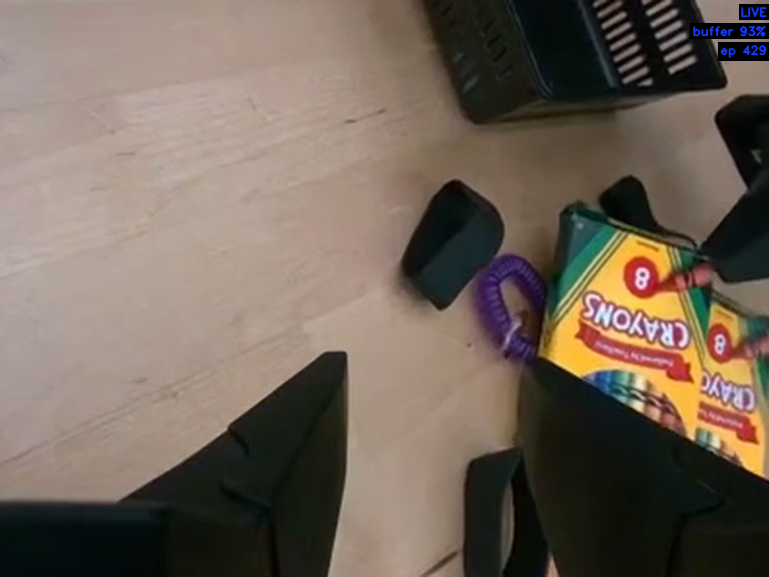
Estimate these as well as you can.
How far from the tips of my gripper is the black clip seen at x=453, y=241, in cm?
14.4 cm
